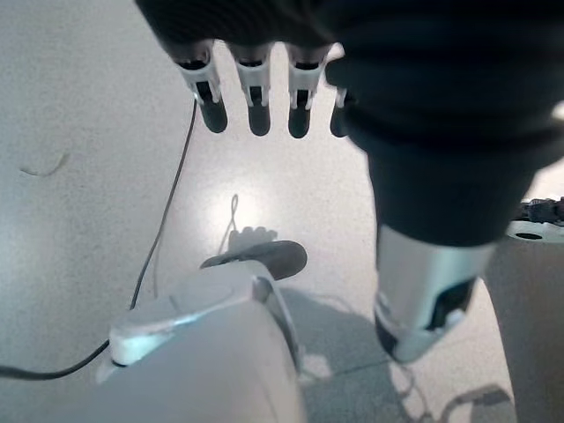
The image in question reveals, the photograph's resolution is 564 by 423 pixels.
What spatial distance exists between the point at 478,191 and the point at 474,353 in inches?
26.81

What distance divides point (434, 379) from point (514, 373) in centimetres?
19.8

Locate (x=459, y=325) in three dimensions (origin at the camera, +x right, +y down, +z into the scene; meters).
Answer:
(0.365, 0.209, 0.588)

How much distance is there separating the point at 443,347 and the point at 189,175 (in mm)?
625

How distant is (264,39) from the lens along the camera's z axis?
91 millimetres

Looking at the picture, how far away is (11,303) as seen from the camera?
45.6 centimetres

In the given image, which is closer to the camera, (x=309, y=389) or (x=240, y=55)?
(x=240, y=55)

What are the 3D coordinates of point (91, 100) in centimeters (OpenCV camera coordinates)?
(-38.3, -24.7, 53.8)

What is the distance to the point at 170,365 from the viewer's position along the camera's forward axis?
0.571 feet

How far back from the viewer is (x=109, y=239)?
1.632 ft

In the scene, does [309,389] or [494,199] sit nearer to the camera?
[494,199]

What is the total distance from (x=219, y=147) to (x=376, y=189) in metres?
0.53

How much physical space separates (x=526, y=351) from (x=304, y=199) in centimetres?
59.6

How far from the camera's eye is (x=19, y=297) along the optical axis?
1.508 feet

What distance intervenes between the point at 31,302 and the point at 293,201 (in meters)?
0.49

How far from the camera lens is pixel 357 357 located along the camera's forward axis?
53.5 centimetres

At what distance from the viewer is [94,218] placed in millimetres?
499

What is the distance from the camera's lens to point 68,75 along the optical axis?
53.9 cm

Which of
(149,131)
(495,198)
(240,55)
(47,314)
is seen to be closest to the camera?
(495,198)

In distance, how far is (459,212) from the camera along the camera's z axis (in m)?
0.07

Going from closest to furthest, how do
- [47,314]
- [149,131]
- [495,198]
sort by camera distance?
[495,198], [47,314], [149,131]

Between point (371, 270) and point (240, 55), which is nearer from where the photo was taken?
point (240, 55)

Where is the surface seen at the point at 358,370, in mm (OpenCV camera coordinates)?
(135, 276, 532)
